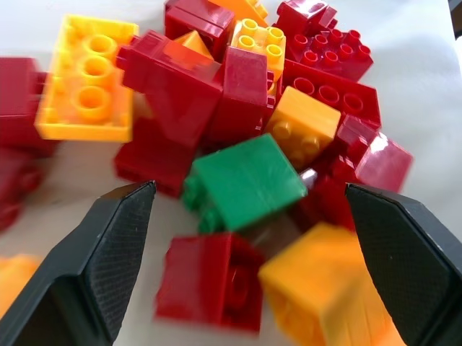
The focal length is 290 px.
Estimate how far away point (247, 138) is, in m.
0.125
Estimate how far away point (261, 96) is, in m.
0.111
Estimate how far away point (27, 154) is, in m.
0.115
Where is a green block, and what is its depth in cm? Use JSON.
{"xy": [236, 185], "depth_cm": 11.0}
